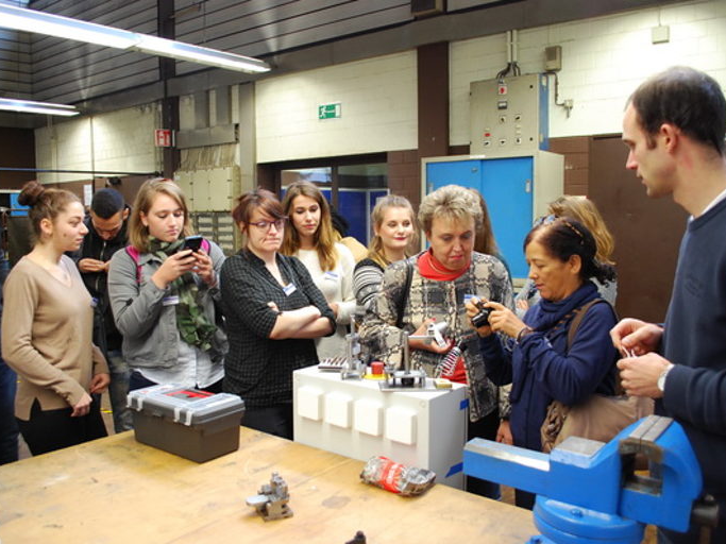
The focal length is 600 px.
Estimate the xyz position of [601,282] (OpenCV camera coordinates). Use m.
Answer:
(0.66, 0.03, 1.66)

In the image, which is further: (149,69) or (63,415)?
(149,69)

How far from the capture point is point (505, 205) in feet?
13.2

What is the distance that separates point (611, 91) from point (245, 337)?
332 centimetres

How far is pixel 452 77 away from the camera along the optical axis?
483 cm

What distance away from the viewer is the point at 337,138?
5.73 metres

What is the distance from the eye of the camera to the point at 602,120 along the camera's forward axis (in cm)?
415

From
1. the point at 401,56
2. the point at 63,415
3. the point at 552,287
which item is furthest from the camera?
the point at 401,56

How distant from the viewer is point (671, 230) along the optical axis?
396 centimetres

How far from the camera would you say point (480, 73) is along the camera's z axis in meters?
4.67

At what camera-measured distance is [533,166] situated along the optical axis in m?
3.90

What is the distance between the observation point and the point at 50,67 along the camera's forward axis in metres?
8.62

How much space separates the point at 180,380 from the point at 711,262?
1642mm

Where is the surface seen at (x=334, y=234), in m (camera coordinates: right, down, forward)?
(-0.13, -0.17, 2.66)

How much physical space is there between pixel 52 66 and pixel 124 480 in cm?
886

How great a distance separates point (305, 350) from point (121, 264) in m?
0.73

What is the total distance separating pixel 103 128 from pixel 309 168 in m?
3.77

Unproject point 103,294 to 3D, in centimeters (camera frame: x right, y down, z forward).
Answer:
(-120, 11, 273)

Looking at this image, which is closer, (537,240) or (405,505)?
(405,505)

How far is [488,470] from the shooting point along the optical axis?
1.07 m

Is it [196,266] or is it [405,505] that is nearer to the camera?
[405,505]

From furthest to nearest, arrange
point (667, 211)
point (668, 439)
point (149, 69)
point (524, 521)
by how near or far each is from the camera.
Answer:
1. point (149, 69)
2. point (667, 211)
3. point (524, 521)
4. point (668, 439)

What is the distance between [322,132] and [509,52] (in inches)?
80.1
